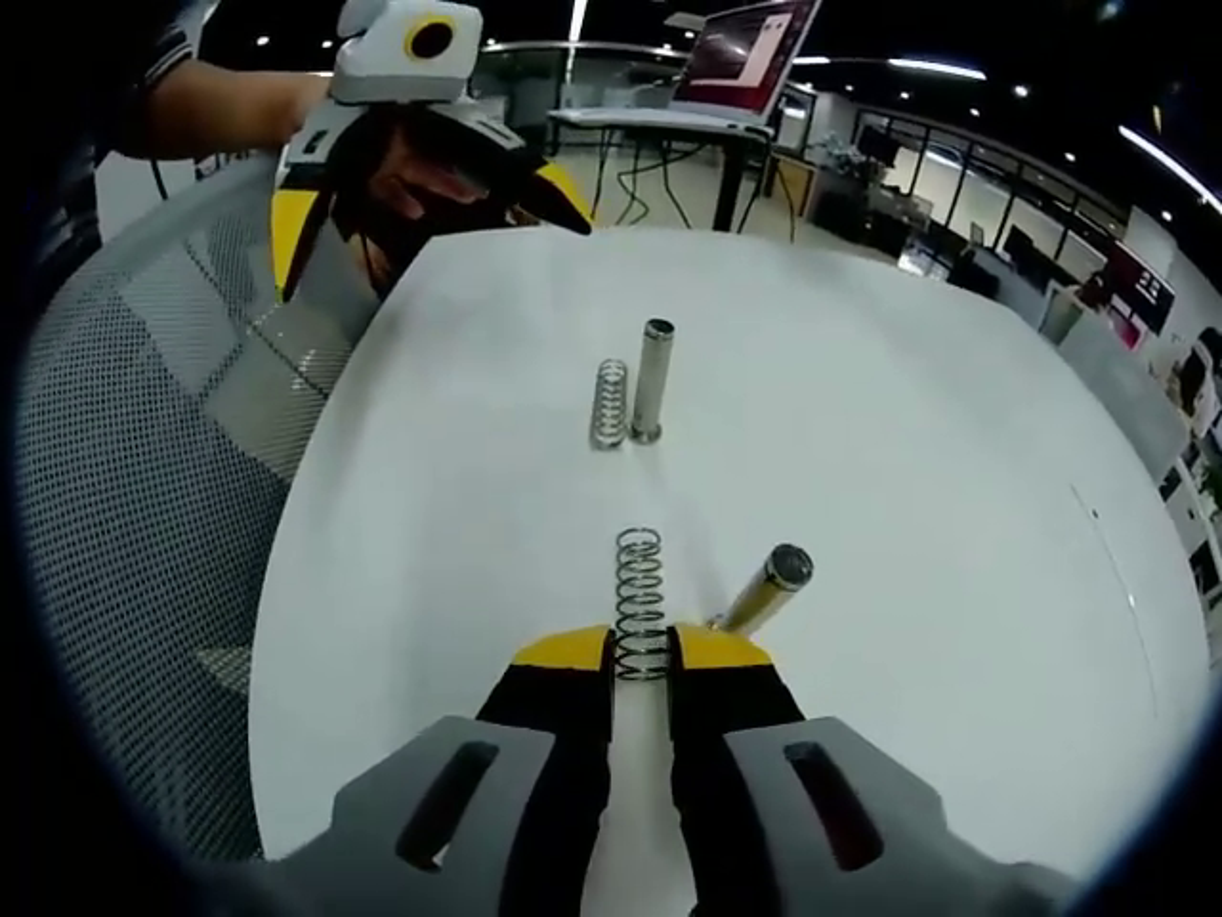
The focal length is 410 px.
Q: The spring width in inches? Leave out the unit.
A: 0.6
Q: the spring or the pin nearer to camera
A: pin
